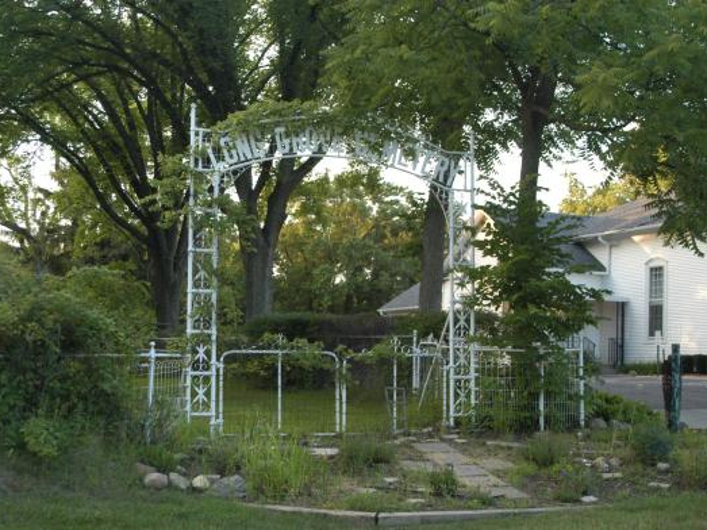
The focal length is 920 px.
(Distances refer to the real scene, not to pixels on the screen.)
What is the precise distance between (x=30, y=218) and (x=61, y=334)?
39201 mm

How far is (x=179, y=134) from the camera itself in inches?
1066

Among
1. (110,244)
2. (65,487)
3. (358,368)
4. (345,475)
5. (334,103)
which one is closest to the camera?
(65,487)

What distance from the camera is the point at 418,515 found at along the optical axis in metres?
8.04

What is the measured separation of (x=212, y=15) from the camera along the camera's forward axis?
21077 mm

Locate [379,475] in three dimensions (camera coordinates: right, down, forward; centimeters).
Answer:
(26, 217, 945)

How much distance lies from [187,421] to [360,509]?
315 centimetres

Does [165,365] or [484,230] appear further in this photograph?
[484,230]

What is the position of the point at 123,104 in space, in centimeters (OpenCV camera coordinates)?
(-701, -488, 2790)

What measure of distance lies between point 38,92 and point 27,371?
19130mm

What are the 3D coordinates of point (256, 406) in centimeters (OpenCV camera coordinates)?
(-128, 186, 1209)

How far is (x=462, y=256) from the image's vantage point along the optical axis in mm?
14595

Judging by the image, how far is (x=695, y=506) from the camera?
27.6 feet

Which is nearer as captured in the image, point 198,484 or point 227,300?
point 198,484

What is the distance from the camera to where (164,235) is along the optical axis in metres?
31.2

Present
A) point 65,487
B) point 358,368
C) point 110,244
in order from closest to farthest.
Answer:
point 65,487 < point 358,368 < point 110,244

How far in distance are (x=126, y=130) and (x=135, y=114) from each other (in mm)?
2634

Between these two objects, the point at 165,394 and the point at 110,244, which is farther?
the point at 110,244

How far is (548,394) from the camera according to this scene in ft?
41.4

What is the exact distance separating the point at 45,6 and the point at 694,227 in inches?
597

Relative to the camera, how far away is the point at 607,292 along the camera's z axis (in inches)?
511

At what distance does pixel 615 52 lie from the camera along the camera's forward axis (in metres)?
11.7

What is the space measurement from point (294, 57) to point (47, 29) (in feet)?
19.7
